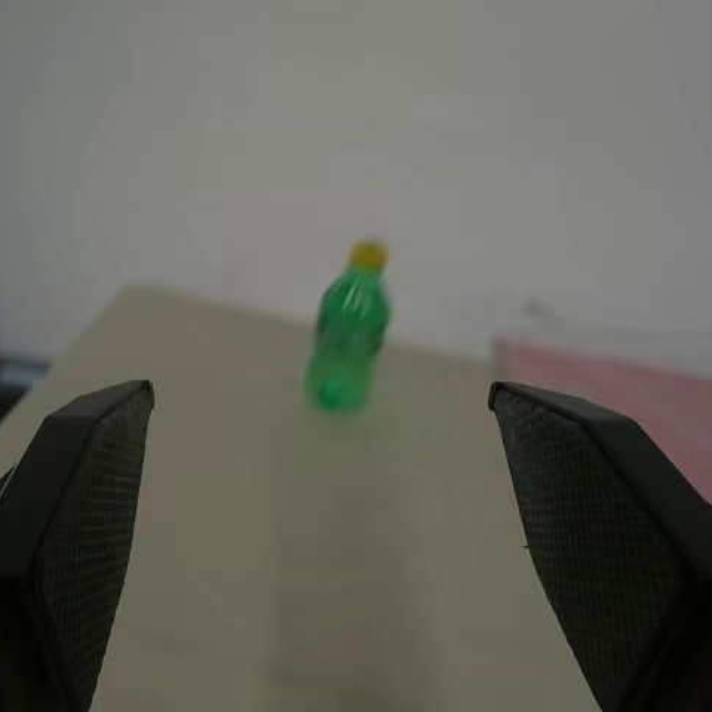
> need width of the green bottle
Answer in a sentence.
Width-wise, the green bottle comes in at 6.1 cm.
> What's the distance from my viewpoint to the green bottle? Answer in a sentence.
The green bottle sits 51.5 cm from the camera.
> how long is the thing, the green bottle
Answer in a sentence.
Along its longest axis, the green bottle measures 16.3 cm.
